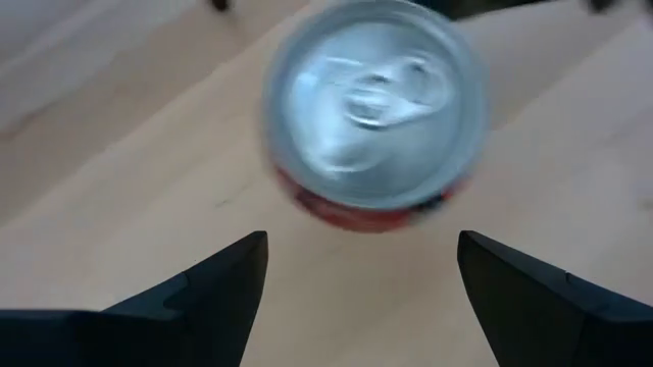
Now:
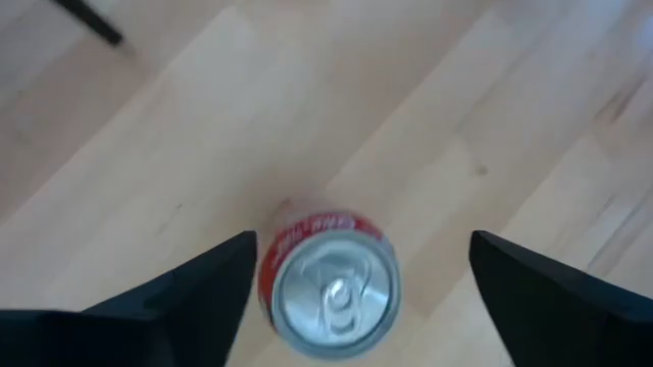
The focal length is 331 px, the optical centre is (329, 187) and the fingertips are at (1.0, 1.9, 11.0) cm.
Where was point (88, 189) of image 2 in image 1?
[162, 148]
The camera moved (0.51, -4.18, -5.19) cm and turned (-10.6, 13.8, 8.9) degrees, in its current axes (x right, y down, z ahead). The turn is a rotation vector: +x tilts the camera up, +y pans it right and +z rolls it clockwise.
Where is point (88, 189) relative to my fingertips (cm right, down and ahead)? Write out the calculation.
In image 1: (162, 148)
Lens distortion: small
With the camera's turn undone = (162, 148) rotated by (10.6, -13.8, -8.9) degrees = (26, 110)
Disparity in y = 110 - 189 = -79 px
Pixels from centre = 110 - 187 = -77 px
Depth = (focal length · move down - pixels from centre · move ahead) / disparity = (331 · (-4.18) - (-77) · (-5.19)) / (-79) = (-1383.58 - 399.63) / (-79) = -1783.21 / (-79) = 22.6 cm
Right of the camera ≈ -16.7 cm
Down from the camera ≈ 0.1 cm
Offset = (right, down, depth) - fingertips = (-16.7, 0.1, 22.6) - (1.0, 1.9, 11.0) = (-17.7, -1.8, 11.6) cm
Between the fingers? no
